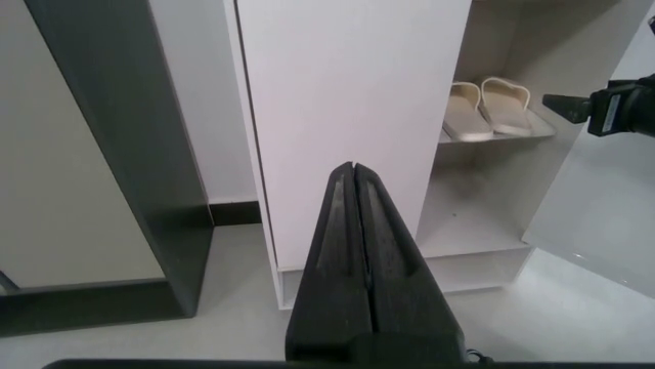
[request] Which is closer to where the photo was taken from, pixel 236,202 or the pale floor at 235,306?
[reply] pale floor at 235,306
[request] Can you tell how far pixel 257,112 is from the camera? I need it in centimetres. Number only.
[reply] 39.6
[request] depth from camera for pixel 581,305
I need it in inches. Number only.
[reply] 27.2
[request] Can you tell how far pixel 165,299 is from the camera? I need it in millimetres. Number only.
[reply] 595
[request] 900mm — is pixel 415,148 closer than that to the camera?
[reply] yes
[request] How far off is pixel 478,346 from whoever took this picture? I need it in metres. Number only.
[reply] 0.628
